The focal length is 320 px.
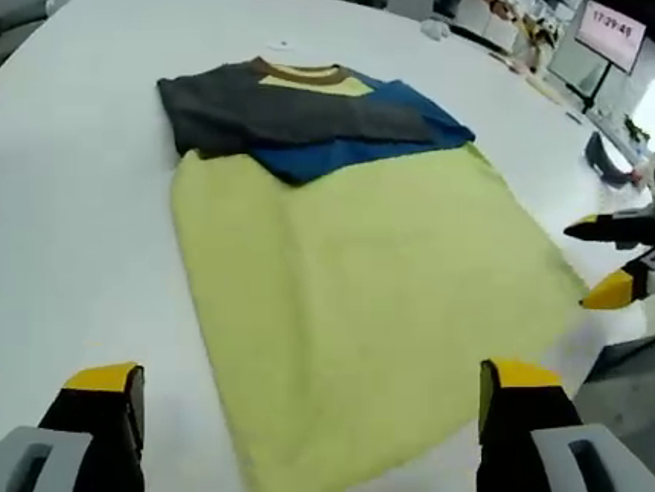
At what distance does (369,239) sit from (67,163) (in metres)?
0.250

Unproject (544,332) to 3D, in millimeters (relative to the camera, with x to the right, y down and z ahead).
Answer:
(191, 79, 230)

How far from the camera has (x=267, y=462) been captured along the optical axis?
0.129 metres

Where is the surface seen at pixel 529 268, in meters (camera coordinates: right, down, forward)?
(0.199, 0.025, 0.273)

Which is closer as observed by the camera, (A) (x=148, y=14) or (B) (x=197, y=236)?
(B) (x=197, y=236)

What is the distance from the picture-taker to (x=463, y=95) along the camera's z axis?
21.27 inches

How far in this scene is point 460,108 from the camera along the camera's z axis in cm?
47.6

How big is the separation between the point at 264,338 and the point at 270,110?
8.58 inches

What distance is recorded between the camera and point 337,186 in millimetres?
256

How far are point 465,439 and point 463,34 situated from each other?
1.721 m

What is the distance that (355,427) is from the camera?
0.151m

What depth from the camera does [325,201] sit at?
24.2cm

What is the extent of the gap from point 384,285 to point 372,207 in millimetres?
70

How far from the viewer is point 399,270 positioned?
0.223 metres

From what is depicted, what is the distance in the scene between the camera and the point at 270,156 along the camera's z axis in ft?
0.824

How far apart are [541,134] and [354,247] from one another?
645 millimetres

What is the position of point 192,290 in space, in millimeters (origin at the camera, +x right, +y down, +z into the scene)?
(-76, 26, 171)

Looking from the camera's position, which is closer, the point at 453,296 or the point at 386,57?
the point at 453,296

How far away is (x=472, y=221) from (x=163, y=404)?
285 millimetres

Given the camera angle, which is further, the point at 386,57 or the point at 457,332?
the point at 386,57

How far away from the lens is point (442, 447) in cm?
15.6

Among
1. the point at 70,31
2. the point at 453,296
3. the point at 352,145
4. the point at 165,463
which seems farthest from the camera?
the point at 70,31

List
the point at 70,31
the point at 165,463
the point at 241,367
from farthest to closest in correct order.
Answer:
1. the point at 70,31
2. the point at 241,367
3. the point at 165,463
